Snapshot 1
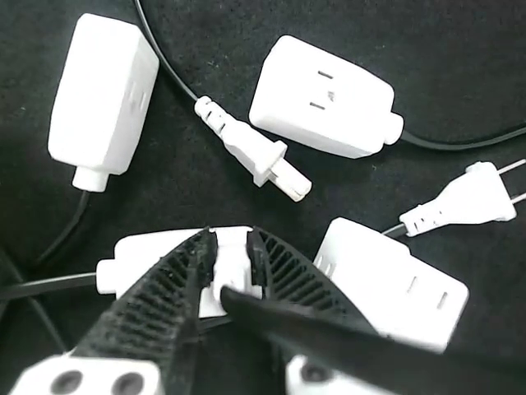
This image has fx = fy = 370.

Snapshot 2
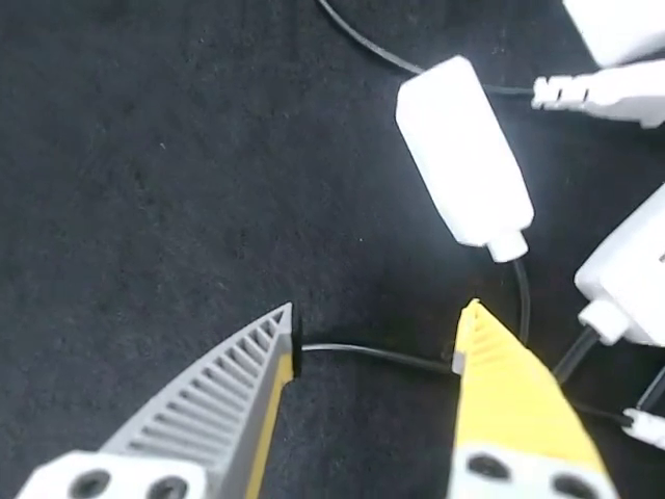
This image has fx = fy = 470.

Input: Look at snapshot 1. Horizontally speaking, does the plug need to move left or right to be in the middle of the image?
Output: right
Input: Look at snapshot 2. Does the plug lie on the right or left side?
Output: right
